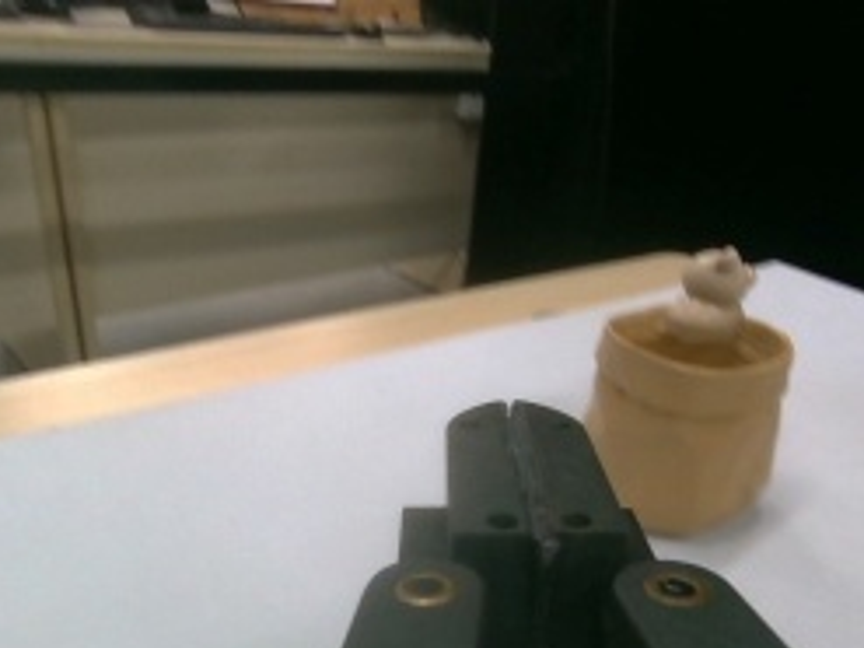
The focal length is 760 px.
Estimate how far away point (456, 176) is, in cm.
178.0
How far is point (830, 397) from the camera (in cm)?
44.3
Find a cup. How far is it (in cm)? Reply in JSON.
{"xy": [690, 422], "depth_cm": 28.2}
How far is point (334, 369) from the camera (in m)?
0.41
